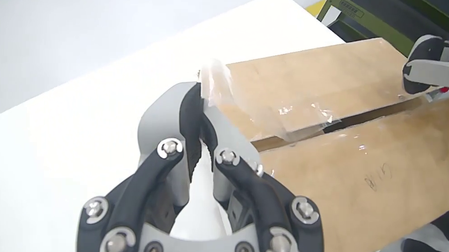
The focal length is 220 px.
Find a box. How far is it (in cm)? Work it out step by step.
Position in the image: (394, 158)
Edges: (307, 50), (417, 228)
Apparent size = sqrt((417 - 307)^2 + (228 - 50)^2) = 209 px
True size ≈ 23.8 cm
Distance = focal length * true size / apparent size = 220 * 23.8 / 209 = 25.1 cm
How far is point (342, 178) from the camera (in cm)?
21.6
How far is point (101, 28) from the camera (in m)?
1.410
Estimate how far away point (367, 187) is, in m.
0.215
